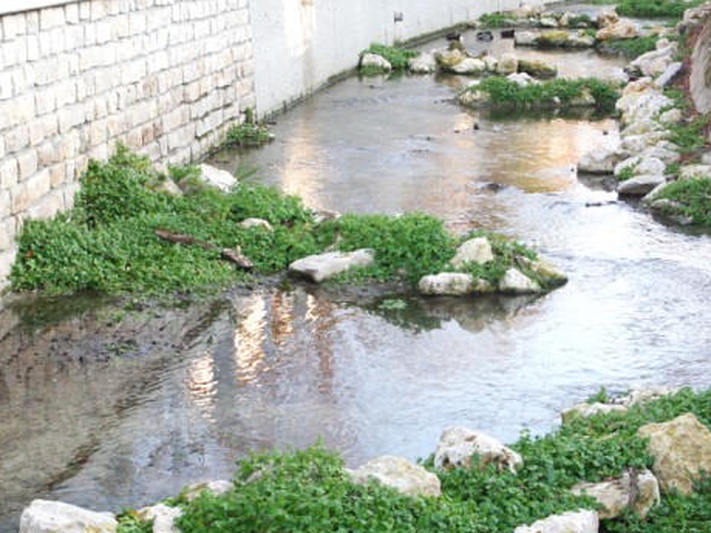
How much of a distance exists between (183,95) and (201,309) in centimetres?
541

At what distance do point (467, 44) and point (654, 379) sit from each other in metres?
21.2

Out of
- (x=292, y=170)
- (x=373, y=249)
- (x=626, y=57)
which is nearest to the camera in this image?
(x=373, y=249)

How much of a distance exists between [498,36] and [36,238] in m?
21.1

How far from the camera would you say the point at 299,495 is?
24.5ft

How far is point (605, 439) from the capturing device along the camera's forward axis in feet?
27.5

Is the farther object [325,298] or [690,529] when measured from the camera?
[325,298]

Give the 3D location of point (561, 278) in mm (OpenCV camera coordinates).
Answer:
(1788, 107, 12814)

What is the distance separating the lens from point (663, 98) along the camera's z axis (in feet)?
70.0

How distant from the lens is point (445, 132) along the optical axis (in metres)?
20.5

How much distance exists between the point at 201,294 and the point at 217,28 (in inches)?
267

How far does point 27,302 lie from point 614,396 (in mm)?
4860

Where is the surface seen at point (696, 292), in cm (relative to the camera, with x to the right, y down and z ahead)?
(289, 22, 1252)

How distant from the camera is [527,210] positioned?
15.6 metres

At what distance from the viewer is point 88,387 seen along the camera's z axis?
1012cm

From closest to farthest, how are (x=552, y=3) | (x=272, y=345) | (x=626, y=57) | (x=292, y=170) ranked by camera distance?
(x=272, y=345) < (x=292, y=170) < (x=626, y=57) < (x=552, y=3)

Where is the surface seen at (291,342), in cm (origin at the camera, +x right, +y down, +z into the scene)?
(-48, 57, 1115)

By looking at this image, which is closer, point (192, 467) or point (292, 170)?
point (192, 467)

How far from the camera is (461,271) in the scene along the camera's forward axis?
498 inches

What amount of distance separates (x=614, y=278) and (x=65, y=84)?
5096mm

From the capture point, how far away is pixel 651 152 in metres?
17.6

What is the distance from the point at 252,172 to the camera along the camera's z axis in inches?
649

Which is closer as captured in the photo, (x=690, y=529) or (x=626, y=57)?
(x=690, y=529)
